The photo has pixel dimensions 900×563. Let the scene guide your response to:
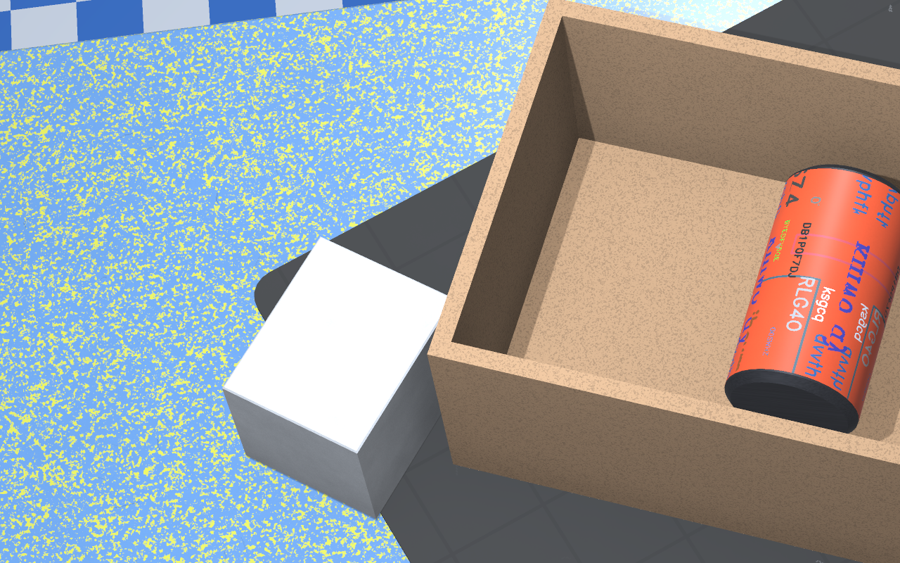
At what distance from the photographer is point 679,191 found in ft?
5.84

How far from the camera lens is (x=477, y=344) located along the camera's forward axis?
167.5cm

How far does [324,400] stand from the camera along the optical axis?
1.66 metres

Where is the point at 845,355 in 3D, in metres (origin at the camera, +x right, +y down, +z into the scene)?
(0.187, 0.035, 1.662)

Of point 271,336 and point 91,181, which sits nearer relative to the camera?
point 271,336

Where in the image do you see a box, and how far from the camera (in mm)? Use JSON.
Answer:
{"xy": [340, 378], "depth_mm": 1666}

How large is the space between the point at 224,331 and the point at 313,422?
5.27 inches

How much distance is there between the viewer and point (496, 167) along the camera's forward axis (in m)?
1.66

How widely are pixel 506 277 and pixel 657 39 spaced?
136mm

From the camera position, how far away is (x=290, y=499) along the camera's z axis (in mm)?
1726

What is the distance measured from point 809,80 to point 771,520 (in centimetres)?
21.1

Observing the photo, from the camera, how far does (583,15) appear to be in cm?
169.6

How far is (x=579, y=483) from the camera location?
5.569ft

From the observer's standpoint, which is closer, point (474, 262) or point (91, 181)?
point (474, 262)

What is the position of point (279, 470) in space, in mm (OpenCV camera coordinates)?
(-84, 93, 1729)

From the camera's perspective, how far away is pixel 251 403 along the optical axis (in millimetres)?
1667

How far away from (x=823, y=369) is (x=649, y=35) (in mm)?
182
